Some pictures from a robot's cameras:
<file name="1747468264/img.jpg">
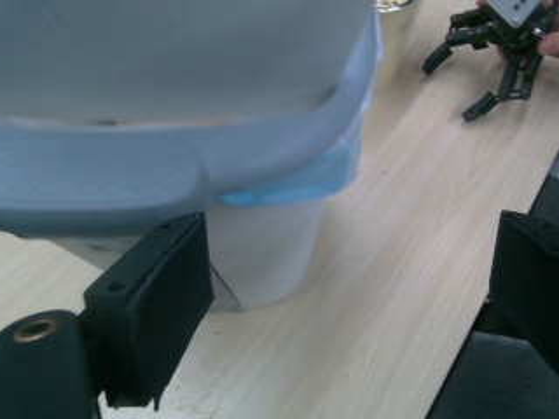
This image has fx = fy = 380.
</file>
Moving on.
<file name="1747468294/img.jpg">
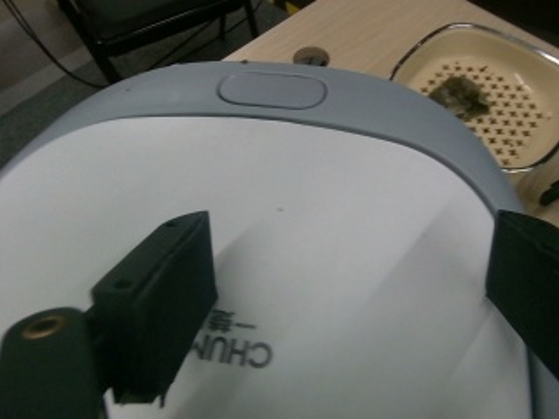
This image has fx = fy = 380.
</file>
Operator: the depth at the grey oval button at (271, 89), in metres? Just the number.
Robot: 0.126
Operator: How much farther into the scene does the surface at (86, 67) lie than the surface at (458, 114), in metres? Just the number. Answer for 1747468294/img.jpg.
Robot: 1.215
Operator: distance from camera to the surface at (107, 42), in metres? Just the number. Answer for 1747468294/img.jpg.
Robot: 0.970
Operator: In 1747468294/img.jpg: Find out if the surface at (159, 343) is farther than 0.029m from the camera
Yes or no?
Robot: Yes
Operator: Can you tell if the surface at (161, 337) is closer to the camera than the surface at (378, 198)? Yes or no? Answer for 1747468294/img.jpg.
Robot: Yes
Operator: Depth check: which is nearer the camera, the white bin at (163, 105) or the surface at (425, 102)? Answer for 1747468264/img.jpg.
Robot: white bin at (163, 105)
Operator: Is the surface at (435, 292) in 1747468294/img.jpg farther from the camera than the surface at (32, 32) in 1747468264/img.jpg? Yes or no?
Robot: No
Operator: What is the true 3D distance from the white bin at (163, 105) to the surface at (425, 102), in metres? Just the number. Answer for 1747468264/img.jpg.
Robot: 0.399
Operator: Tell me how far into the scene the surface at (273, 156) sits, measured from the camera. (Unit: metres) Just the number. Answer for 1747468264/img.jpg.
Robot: 0.128
